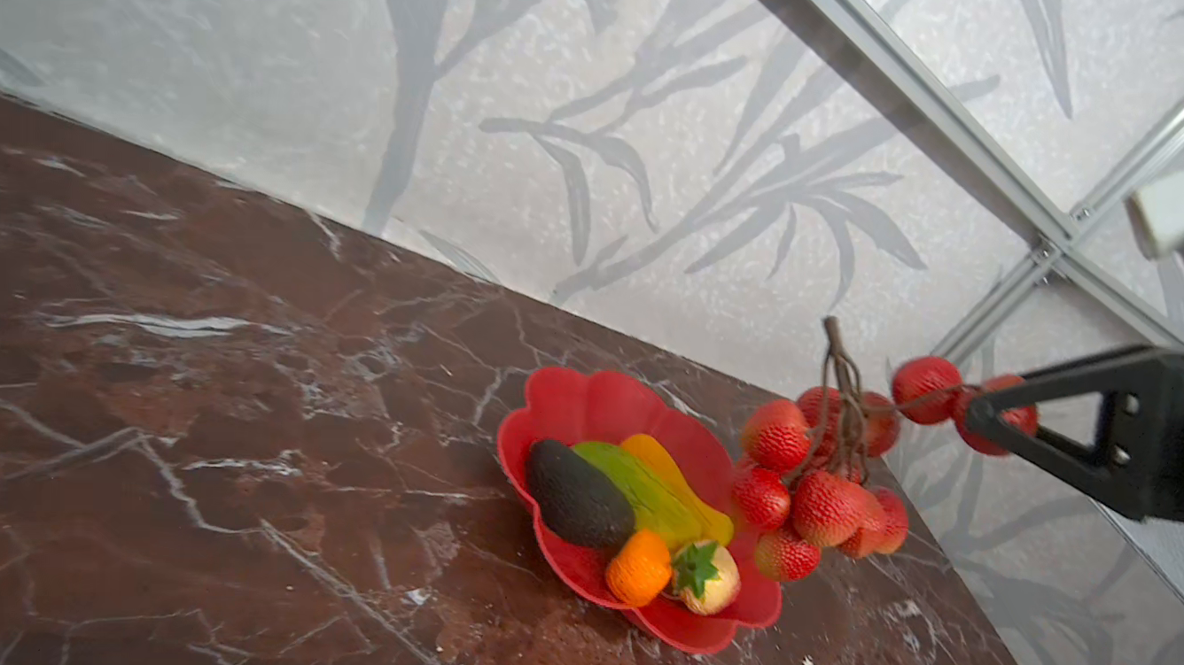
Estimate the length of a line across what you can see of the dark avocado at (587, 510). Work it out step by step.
Real span ~ 8.9 cm
Edge pixels: (525, 463), (626, 539)
Apparent span = sqrt((626 - 525)**2 + (539 - 463)**2) = 126 px
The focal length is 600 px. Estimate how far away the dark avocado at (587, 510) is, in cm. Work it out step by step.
Distance from the camera = focal length * real span / apparent span = 600 * 8.9 / 126 = 42.4 cm
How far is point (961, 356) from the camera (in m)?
0.934
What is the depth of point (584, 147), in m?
0.606
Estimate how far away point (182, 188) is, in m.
0.463
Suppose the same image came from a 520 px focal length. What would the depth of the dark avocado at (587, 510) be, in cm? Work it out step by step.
Distance from the camera = focal length * real span / apparent span = 520 * 8.9 / 126 = 36.7 cm
